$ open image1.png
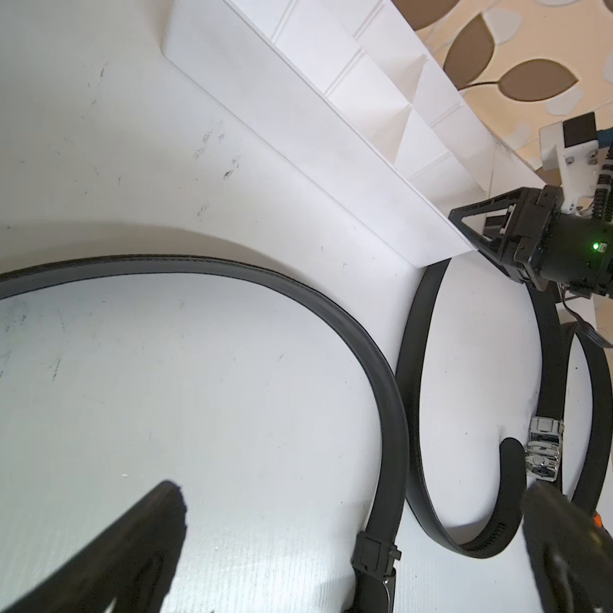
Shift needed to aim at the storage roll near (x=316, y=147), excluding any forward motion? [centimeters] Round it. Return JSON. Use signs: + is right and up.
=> {"right_cm": -3, "up_cm": 7}
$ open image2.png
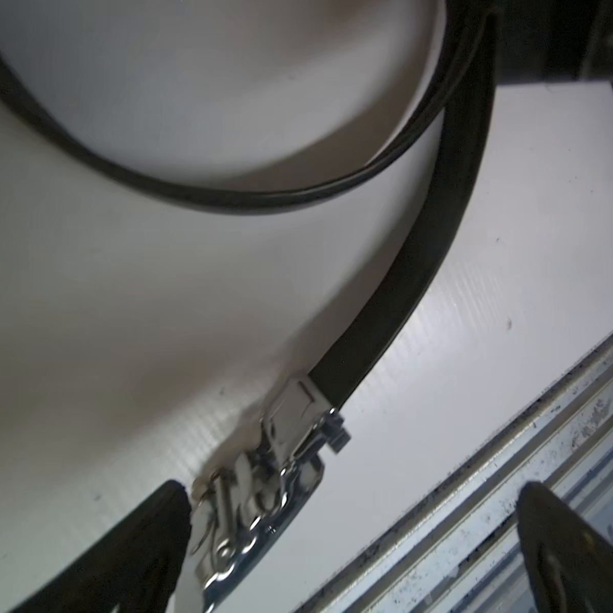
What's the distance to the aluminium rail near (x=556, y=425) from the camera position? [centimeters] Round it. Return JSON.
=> {"estimate_cm": 20}
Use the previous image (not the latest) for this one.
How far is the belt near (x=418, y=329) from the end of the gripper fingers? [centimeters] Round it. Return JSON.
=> {"estimate_cm": 28}
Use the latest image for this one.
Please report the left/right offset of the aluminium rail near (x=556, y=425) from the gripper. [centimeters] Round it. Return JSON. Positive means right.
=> {"right_cm": 12}
